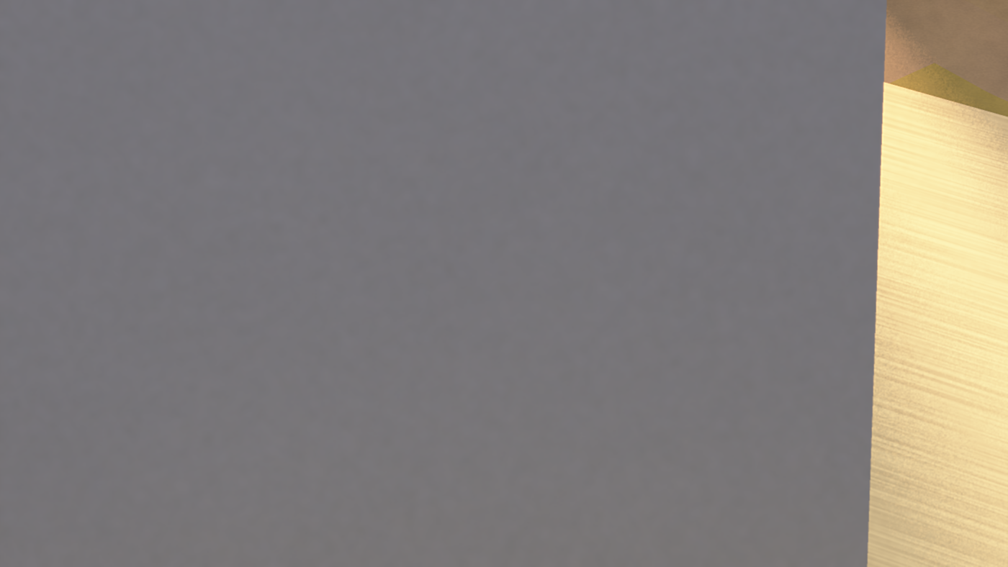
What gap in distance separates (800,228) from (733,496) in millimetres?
64

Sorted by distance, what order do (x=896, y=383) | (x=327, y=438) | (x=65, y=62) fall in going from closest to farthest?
(x=65, y=62) → (x=327, y=438) → (x=896, y=383)

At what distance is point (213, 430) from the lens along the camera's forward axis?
68.4 centimetres

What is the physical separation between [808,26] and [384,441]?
118mm

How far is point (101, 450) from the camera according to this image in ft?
2.242

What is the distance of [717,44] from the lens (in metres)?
0.650

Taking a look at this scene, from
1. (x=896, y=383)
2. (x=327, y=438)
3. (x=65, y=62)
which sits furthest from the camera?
(x=896, y=383)

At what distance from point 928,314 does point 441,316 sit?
19.8 centimetres

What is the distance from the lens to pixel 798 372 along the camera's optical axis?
0.693 metres

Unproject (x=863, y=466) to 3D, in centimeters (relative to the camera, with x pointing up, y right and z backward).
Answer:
(-3.7, 7.2, -70.8)

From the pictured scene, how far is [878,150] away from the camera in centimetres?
66.7

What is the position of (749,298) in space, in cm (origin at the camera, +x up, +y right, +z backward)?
(-0.3, 4.7, -68.2)

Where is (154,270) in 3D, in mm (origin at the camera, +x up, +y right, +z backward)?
(2, -65, -662)

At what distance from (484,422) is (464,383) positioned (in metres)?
0.010

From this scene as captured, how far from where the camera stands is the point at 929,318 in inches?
32.95

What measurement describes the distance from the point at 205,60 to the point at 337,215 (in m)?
0.042

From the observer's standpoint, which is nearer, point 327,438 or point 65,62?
point 65,62

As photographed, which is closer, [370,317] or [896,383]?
[370,317]

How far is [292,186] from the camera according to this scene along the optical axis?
25.82 inches

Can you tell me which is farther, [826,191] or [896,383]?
[896,383]

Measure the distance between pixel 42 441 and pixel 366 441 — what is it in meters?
0.063

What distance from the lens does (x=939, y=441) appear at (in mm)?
796

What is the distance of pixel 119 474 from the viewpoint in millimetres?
687
